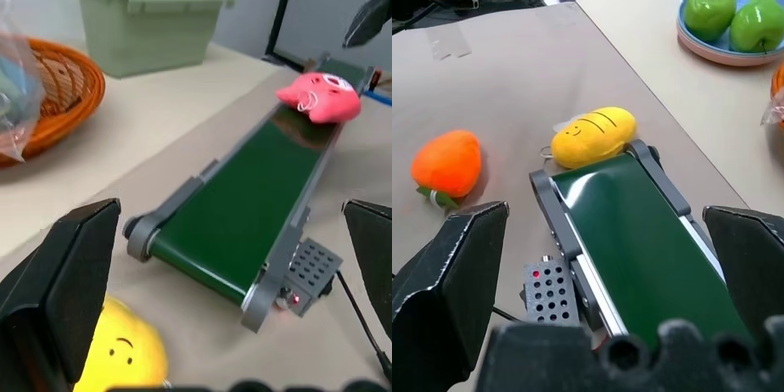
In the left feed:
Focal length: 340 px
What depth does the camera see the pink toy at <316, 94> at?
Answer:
Around 376 mm
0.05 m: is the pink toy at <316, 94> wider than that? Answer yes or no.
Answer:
Yes
